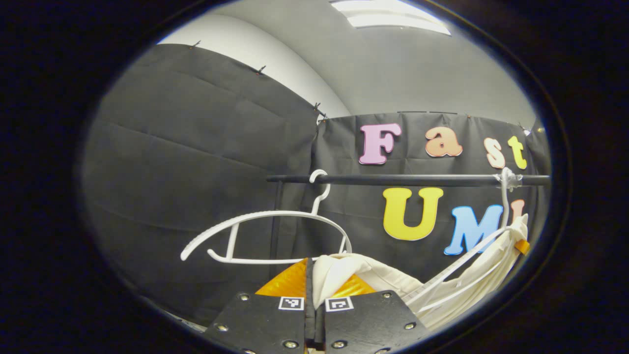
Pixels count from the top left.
what is distance of point <199, 137> to the camera
Reply in plain English.
The depth is 579 millimetres.
How much more depth does point <413, 144> have than the black rail at <407, 180>? Reply in plain English.
It's 653 millimetres deeper.
Looking at this photo, what's the depth of point <385, 150>? Reply in plain English.
I'd say 998 millimetres.
Tell me the distance between point <437, 159> and the black rail at <407, 180>. Reply in plain English.
About 792 millimetres apart.
How much distance separates the camera from point <345, 154>? Reply in plain English.
Estimated at 1150 millimetres.
Would you say point <334, 162> sits under 3000 millimetres away from the camera?
Yes
